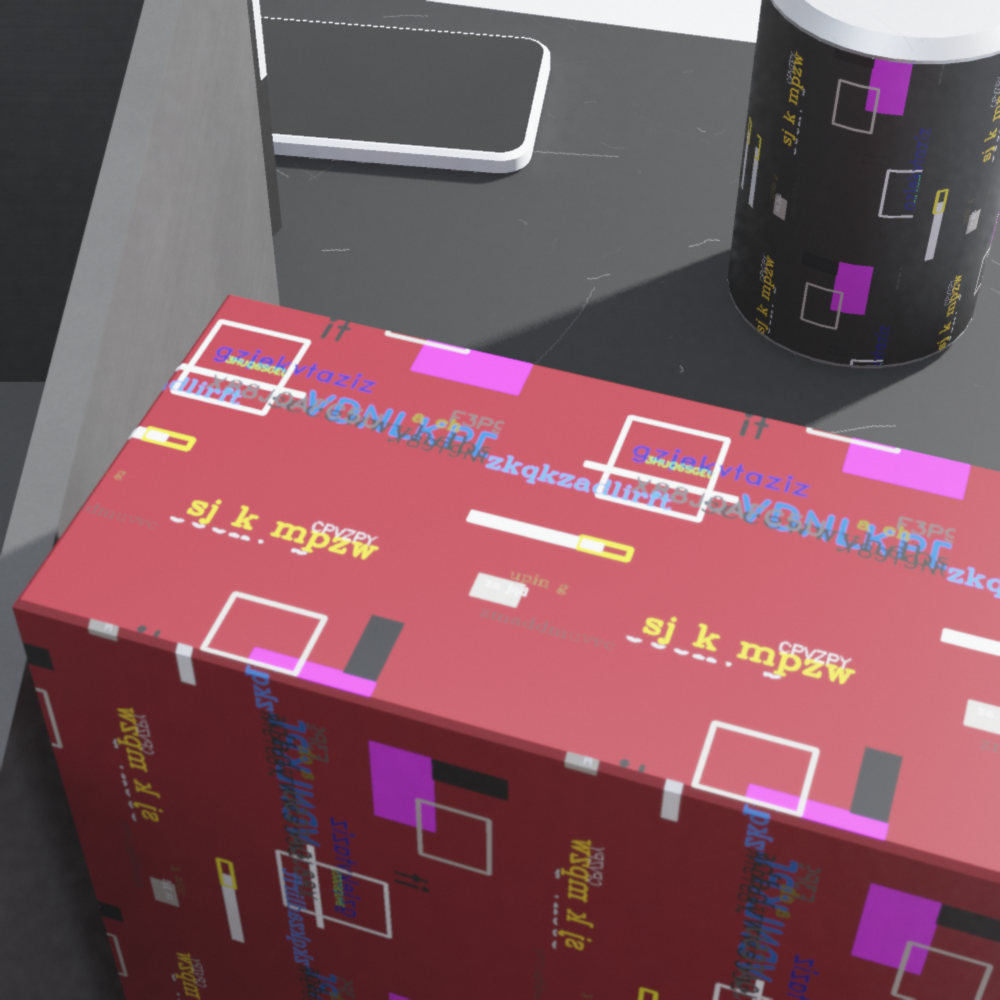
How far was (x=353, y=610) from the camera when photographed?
20.5 cm

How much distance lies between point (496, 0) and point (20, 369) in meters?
1.547

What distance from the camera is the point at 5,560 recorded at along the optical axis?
0.248 metres

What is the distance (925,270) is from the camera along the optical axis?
499 millimetres

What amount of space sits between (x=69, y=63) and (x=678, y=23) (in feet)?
5.182

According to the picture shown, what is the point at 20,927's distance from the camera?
0.766 feet

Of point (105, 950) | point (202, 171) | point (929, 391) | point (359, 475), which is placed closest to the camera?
point (359, 475)

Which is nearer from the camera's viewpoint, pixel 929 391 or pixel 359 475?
pixel 359 475

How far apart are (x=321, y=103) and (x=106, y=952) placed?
381 mm

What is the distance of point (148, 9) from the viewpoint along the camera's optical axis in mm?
345

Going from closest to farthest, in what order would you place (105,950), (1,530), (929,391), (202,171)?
(105,950) < (202,171) < (1,530) < (929,391)

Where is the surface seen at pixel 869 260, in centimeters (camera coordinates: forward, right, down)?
(49.5, 10.1, -6.5)

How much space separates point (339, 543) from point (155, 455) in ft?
0.090

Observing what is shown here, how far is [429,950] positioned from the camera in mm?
230

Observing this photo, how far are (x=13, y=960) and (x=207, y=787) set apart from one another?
3.7 cm

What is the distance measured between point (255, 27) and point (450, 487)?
1.095 feet

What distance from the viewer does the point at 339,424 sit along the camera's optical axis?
226 millimetres

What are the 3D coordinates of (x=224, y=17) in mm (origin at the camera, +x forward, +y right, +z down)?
(403, -61, -107)

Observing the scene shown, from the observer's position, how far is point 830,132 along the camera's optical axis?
0.472 m

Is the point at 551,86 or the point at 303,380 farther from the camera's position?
the point at 551,86

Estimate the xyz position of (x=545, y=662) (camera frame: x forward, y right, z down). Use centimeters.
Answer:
(20.0, 0.5, 1.8)

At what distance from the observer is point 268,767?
8.37 inches

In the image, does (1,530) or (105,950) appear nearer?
(105,950)
